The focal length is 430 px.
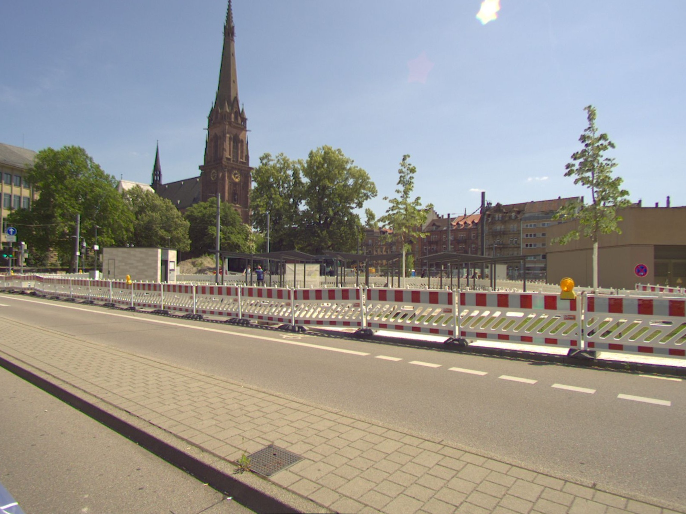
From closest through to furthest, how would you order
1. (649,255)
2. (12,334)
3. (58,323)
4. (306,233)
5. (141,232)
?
(12,334)
(58,323)
(649,255)
(306,233)
(141,232)

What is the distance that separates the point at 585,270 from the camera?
80.9 feet

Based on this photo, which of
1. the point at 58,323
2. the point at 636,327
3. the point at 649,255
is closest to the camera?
the point at 58,323

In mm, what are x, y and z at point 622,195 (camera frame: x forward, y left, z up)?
(11534, -7162, 1546)

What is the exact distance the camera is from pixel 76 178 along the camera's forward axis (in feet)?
211

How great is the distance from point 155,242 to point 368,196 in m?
38.3

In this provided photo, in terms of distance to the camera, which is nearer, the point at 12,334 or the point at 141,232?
the point at 12,334

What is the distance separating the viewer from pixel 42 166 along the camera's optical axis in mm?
65756

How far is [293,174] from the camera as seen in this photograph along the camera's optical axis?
70.2 meters

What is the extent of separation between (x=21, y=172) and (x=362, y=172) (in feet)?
210

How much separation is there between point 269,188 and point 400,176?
5401cm

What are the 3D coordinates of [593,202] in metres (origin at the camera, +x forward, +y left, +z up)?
(12.41, -6.93, 1.46)

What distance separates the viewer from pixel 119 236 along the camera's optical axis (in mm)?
67309

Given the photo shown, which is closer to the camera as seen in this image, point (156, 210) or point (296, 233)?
point (296, 233)

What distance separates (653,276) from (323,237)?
4498cm

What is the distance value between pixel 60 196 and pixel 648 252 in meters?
70.5

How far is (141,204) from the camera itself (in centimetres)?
7425

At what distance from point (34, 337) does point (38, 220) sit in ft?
225

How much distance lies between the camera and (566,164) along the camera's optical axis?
38.8 feet

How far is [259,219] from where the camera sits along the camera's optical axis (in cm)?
6375

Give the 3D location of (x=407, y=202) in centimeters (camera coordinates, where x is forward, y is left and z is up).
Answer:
(1580, -232, 193)

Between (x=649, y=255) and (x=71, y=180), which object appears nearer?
(x=649, y=255)

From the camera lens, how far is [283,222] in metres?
69.3
